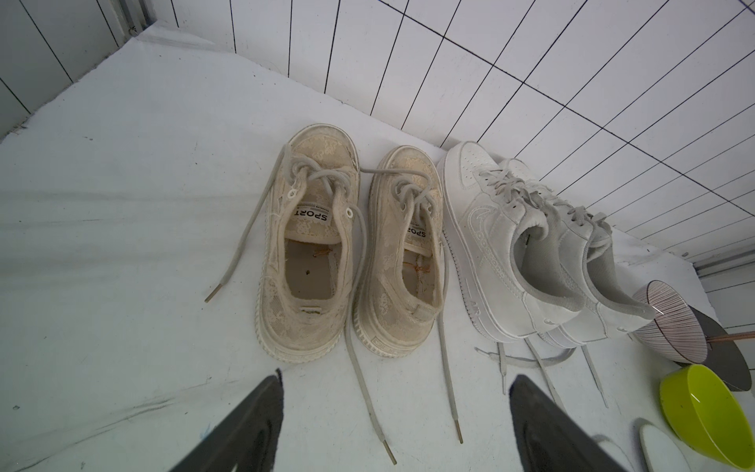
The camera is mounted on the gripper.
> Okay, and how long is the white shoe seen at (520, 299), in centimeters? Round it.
26
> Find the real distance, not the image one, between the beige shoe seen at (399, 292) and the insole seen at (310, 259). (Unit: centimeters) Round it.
10
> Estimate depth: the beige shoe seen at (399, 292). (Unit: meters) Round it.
0.22
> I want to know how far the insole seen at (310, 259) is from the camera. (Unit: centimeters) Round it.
26
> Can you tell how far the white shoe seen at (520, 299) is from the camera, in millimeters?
265
